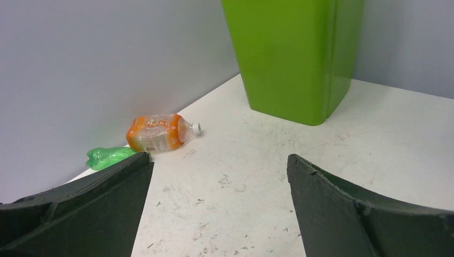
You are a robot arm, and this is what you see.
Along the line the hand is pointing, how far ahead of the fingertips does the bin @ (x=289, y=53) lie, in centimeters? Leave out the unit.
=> 35.4
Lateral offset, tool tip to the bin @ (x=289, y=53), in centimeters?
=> right: 13.6
